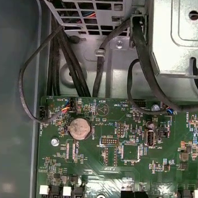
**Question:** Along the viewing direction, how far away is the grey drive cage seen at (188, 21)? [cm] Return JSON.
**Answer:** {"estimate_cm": 12.6}

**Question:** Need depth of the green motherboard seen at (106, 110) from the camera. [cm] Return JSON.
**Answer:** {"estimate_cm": 20.9}

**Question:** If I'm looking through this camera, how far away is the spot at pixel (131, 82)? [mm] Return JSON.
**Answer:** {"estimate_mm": 215}

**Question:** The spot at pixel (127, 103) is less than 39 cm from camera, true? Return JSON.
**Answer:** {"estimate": true}

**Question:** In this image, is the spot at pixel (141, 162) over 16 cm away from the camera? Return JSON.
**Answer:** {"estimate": true}

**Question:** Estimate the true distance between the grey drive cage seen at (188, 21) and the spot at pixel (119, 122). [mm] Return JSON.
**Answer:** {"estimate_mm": 111}

